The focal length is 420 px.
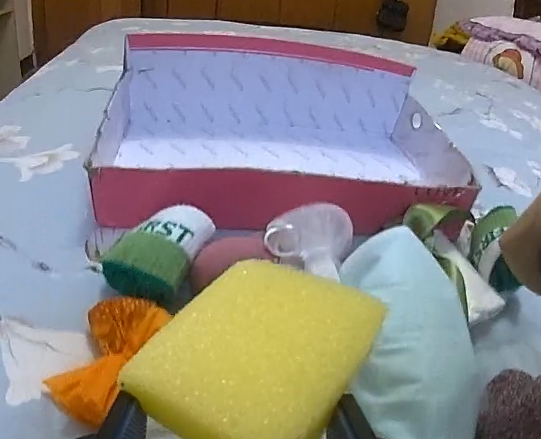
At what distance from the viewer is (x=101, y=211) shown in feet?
0.839

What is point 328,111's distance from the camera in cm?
41.7

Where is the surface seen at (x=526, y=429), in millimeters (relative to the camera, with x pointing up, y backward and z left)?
(-90, -151, -123)

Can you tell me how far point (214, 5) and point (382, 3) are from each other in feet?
3.912

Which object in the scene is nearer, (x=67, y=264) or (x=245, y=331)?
(x=245, y=331)

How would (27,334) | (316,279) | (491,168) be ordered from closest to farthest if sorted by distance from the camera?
1. (316,279)
2. (27,334)
3. (491,168)

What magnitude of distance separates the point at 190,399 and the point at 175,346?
2.0cm

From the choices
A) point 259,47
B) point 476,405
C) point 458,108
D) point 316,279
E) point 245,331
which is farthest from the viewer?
point 458,108

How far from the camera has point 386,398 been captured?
0.151 meters

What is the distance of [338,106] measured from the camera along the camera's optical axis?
0.414 metres

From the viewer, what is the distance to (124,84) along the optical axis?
346mm

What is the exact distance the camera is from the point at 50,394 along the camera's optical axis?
6.48 inches

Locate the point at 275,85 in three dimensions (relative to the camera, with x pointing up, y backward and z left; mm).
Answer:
(130, -391, -7)

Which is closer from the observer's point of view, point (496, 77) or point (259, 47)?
point (259, 47)

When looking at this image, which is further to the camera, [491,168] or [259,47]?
[491,168]

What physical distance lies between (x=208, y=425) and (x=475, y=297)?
219 millimetres

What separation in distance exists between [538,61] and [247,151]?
1388 mm

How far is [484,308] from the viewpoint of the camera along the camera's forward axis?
0.798ft

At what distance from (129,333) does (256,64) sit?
11.02 inches

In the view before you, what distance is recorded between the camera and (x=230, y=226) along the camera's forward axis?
27.7 cm

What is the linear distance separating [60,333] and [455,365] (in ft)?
0.635

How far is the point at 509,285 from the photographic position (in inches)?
10.51

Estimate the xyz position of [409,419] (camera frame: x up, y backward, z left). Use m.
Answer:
(-0.077, -0.147, -0.057)
